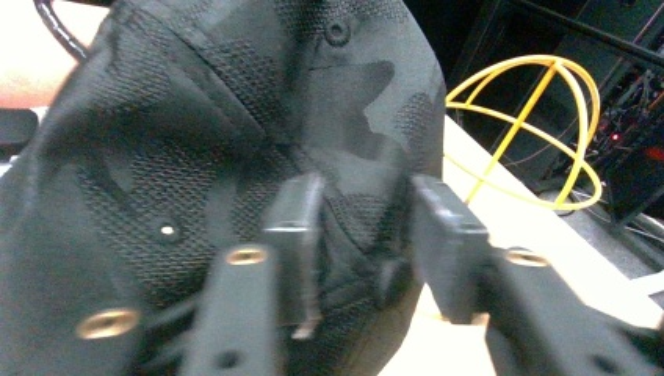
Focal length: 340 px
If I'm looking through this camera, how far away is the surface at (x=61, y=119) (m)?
Around 0.100 m.
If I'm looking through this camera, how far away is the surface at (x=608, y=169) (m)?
Around 1.802 m.
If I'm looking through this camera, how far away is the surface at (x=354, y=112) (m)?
Around 0.131 m.
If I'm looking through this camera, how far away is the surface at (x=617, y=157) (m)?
Around 1.740 m.
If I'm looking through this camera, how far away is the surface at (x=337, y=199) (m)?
Around 0.124 m.
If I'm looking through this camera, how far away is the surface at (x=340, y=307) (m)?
Around 0.126 m.
